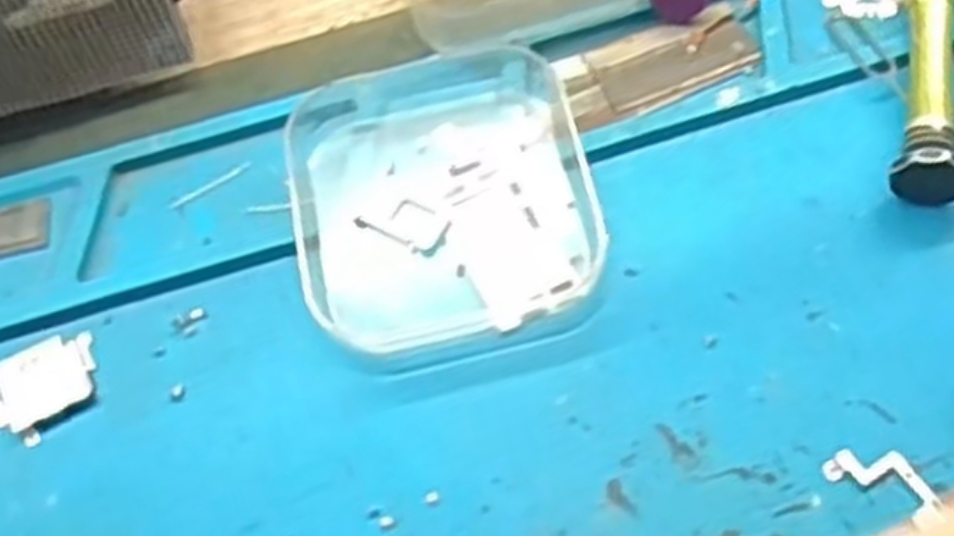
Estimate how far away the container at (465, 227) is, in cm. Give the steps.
Edges: (295, 254), (593, 178)
Real size ≈ 6.8 cm
Size in pixels = √((593 - 295)² + (254 - 178)²) = 308 px
Focal length ≈ 1140 px
Depth = focal length × real size / size in pixels = 1140 × 6.8 / 308 = 25.2 cm
